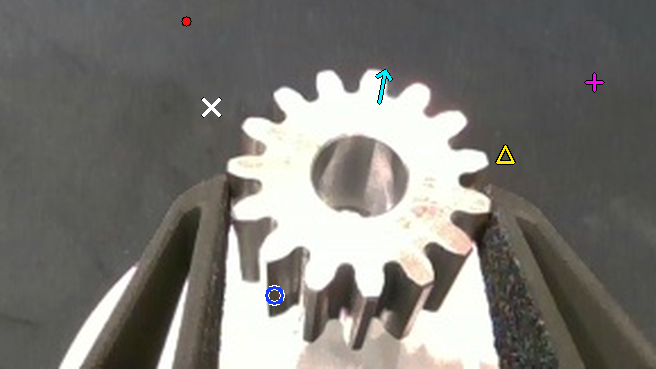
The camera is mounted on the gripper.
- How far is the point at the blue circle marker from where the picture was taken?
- approx. 4.5 inches
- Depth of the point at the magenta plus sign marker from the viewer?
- approx. 7.9 inches
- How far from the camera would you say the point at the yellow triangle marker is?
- approx. 7.6 inches
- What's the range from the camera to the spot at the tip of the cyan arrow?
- approx. 7.8 inches
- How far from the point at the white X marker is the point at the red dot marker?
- approx. 1.0 inches
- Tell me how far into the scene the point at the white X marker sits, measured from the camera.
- approx. 7.6 inches
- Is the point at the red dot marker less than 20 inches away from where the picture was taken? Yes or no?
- yes
